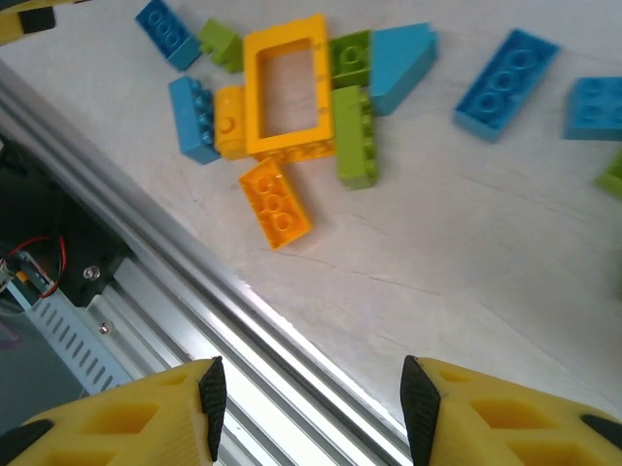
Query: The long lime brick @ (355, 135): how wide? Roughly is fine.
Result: 3 centimeters
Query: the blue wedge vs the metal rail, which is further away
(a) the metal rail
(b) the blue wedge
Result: a
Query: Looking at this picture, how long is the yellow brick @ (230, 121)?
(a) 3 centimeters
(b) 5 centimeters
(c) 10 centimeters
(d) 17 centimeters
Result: b
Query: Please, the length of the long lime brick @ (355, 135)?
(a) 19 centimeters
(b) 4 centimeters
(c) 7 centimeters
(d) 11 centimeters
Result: c
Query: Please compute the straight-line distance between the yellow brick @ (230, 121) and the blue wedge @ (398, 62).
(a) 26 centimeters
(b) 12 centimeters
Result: b
